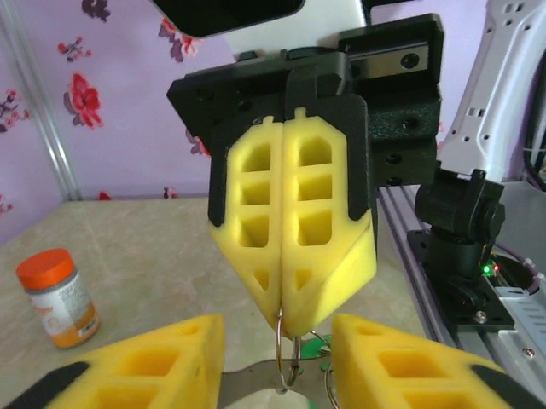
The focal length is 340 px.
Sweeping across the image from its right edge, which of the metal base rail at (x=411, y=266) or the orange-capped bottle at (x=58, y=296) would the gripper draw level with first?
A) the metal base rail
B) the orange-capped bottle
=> A
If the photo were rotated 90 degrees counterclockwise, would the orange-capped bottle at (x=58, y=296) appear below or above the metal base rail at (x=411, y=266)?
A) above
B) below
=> B
